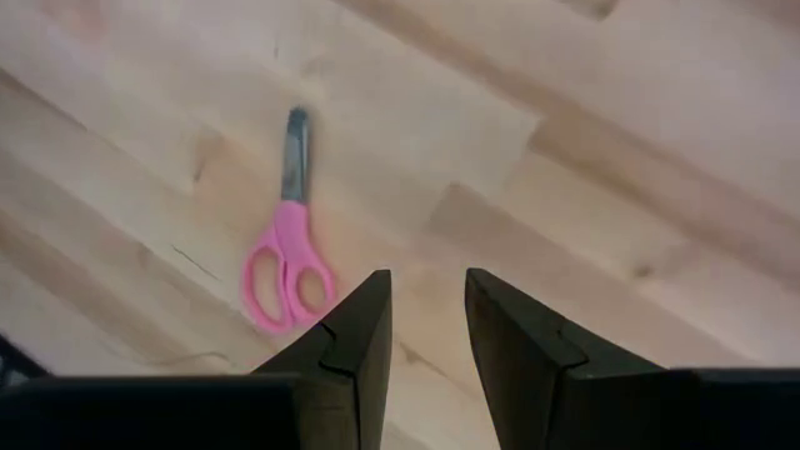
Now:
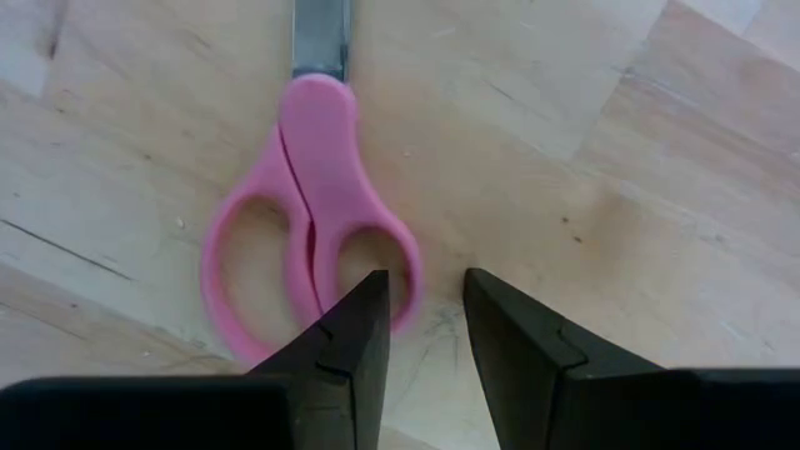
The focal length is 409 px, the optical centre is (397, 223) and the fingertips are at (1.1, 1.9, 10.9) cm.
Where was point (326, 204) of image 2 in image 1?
[291, 256]
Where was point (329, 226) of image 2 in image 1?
[293, 266]
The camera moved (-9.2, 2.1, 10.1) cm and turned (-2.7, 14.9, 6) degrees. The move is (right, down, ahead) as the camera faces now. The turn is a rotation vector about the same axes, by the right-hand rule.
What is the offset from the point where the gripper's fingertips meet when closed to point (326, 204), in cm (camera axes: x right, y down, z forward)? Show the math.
In image 1: (291, 256)
Lens distortion: small
With the camera's turn undone = (291, 256) rotated by (2.7, -14.9, -6) degrees = (171, 257)
Shift in x = 171 − 326 = -155 px
Pixels from centre = 171 − 397 = -226 px
Depth = (focal length × move right − pixels from centre × move ahead) / shift = (409 × (-9.2) − (-226) × 10.1) / (-155) = (-3762.8 − (-2282.6)) / (-155) = -1480.2 / (-155) = 9.5 cm
Right of the camera = (x − centre x) × depth / focal length = (326 − 397) × 9.5 / 409 = -1.6 cm
Down from the camera = (y − centre y) × depth / focal length = (204 − 223) × 9.5 / 409 = -0.4 cm
From the fingertips = (right, down, depth) − fingertips = (-1.6, -0.4, 9.5) − (1.1, 1.9, 10.9) = (-2.7, -2.3, -1.4) cm
Between the fingers? no
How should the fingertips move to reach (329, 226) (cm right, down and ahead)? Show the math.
In image 1: (293, 266)
Lens distortion: small
With the camera's turn undone = (293, 266) rotated by (2.7, -14.9, -6) degrees = (175, 268)
Shift in x = 175 − 329 = -154 px
Pixels from centre = 175 − 397 = -222 px
Depth = (focal length × move right − pixels from centre × move ahead) / shift = (409 × (-9.2) − (-222) × 10.1) / (-154) = (-3762.8 − (-2242.2)) / (-154) = -1520.6 / (-154) = 9.9 cm
Right of the camera = (x − centre x) × depth / focal length = (329 − 397) × 9.9 / 409 = -1.6 cm
Down from the camera = (y − centre y) × depth / focal length = (226 − 223) × 9.9 / 409 = 0.1 cm
From the fingertips = (right, down, depth) − fingertips = (-1.6, 0.1, 9.9) − (1.1, 1.9, 10.9) = (-2.7, -1.8, -1.0) cm
Between the fingers? no
